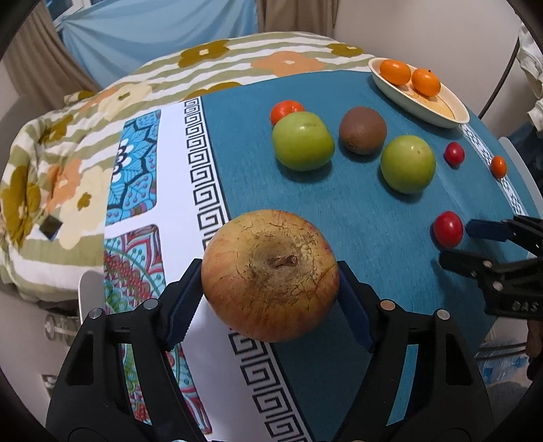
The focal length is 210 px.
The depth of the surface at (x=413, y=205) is 16.4 cm.
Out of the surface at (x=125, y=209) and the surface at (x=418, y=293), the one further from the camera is the surface at (x=125, y=209).
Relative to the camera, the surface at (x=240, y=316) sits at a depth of 7.9 cm.
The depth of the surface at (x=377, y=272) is 13.8 cm.
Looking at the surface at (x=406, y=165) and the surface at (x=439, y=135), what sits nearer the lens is the surface at (x=406, y=165).
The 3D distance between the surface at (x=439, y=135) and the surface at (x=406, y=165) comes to 17.2 cm.
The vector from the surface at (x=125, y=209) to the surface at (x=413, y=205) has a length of 27.8 cm.
